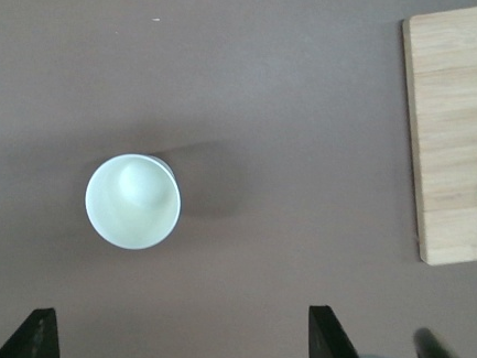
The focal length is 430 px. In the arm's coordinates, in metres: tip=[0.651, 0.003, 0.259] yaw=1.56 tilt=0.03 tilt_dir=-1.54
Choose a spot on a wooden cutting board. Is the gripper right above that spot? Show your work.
Wooden cutting board: pixel (452, 46)
Spot straight below the gripper: (206, 188)
Error right in the image ≈ 0.226 m
Error up in the image ≈ 0.131 m
Image right, in the arm's axes = (cos(yaw), sin(yaw)) = (cos(1.56), sin(1.56)) = (0.011, 1.000)
Image up, in the arm's axes = (-sin(yaw), cos(yaw)) = (-1.000, 0.011)
Move = error right × image right + error up × image up = 0.226 × (0.011, 1.000) + 0.131 × (-1.000, 0.011) = (-0.129, 0.227) m
Target = tip + move = (0.651, 0.003) + (-0.129, 0.227) = (0.522, 0.230) m
Distance to move = √((-0.129)² + 0.227²) = 0.261 m
Lined up (within 0.02 m)? 0.261 ≥ 0.02, so no
